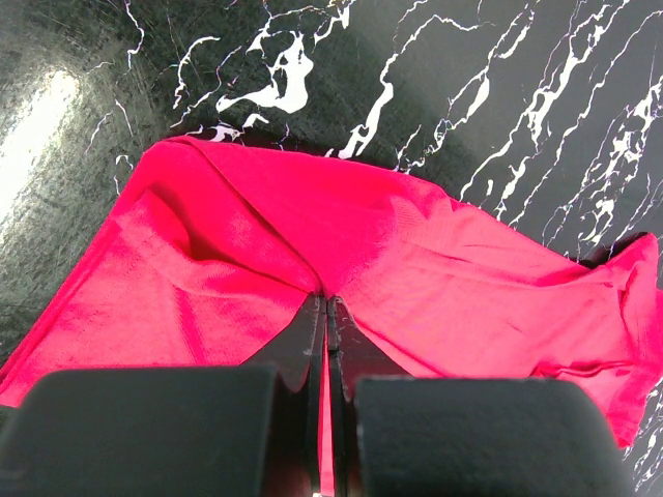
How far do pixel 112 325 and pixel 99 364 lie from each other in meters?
0.024

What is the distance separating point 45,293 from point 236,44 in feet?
0.521

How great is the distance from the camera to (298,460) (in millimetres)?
61

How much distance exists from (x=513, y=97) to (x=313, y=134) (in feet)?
0.487

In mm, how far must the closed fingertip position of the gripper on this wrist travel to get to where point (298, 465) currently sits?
87

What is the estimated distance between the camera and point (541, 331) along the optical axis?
370mm

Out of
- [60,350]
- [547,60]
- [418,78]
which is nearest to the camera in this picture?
[60,350]

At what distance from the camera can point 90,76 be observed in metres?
0.180

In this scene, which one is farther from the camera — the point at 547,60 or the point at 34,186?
the point at 547,60

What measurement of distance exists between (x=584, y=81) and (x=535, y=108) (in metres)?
0.050

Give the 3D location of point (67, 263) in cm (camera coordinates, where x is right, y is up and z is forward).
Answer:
(-13.4, -0.6, 20.2)

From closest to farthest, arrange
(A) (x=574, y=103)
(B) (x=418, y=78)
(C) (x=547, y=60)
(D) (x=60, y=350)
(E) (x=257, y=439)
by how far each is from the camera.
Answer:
(E) (x=257, y=439), (D) (x=60, y=350), (B) (x=418, y=78), (C) (x=547, y=60), (A) (x=574, y=103)

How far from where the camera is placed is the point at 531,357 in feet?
1.240

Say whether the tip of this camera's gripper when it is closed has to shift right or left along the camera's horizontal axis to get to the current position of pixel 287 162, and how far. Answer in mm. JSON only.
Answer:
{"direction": "left", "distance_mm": 23}

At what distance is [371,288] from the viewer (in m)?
0.278

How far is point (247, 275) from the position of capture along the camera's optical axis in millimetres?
233

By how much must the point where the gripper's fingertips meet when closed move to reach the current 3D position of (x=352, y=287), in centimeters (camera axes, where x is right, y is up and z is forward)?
(1.5, -0.4, 12.0)

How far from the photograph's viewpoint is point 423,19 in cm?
23.2

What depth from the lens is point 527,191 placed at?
310mm

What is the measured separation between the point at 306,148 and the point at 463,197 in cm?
12.4

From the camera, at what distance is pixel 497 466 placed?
2.9 centimetres

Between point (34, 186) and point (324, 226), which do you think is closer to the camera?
point (34, 186)

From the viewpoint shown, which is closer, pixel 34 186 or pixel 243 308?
pixel 34 186

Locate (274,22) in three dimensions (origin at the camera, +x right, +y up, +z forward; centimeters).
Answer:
(-3.0, 11.6, 20.3)

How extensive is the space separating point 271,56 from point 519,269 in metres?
0.248

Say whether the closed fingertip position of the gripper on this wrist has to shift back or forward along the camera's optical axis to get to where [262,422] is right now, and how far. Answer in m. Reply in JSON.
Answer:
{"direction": "back", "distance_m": 0.110}

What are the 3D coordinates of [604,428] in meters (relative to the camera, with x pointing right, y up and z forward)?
(0.021, -0.014, 0.031)
